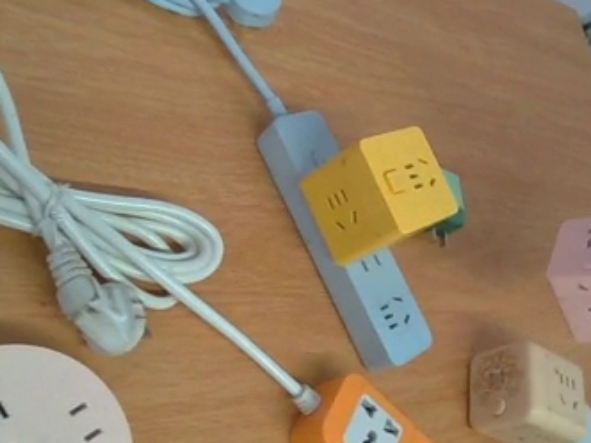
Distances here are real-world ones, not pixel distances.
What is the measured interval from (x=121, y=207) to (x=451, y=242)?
278mm

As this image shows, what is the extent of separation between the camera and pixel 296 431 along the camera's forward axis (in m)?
0.388

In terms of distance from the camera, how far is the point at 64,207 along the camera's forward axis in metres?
0.336

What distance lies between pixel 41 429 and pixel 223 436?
0.106 m

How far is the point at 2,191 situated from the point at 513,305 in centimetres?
39.6

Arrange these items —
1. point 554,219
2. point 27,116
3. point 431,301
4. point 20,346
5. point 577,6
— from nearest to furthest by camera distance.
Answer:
point 20,346 < point 27,116 < point 431,301 < point 554,219 < point 577,6

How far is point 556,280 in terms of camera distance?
43.5 centimetres

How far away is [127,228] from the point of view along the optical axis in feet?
1.204

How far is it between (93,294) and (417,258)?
0.867 ft

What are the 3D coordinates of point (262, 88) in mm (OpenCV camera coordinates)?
(-22, -89, 464)

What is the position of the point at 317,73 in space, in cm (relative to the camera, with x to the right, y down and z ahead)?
(1.7, -11.2, 52.7)

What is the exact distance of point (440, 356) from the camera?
48.6 centimetres

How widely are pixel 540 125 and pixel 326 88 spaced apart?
28.4 cm

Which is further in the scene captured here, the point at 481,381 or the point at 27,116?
the point at 481,381

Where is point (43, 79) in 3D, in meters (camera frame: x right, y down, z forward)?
(-0.139, -0.079, 0.388)

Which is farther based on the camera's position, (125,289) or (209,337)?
(209,337)

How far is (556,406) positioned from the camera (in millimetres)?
446

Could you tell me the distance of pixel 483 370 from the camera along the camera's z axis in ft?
1.576

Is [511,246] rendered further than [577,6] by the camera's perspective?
No

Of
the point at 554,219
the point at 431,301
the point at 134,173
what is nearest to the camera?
the point at 134,173

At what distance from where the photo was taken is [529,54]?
0.749m

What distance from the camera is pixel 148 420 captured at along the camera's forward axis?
34.8 centimetres

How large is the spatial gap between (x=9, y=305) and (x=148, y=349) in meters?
0.072
